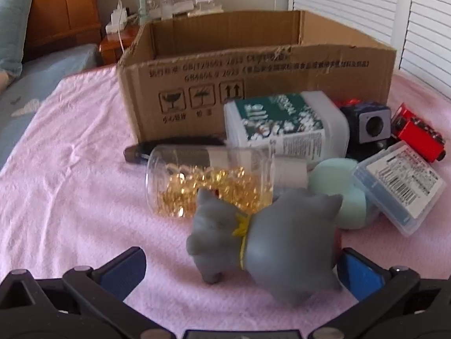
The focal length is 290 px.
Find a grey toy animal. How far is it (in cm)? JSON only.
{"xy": [285, 245], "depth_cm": 12.7}
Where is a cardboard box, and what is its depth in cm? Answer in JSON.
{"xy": [180, 69], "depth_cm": 20.8}
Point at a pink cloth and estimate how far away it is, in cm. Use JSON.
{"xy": [64, 202], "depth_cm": 20.1}
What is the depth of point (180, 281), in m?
0.155
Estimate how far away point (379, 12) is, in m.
0.670
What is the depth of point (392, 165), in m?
0.184
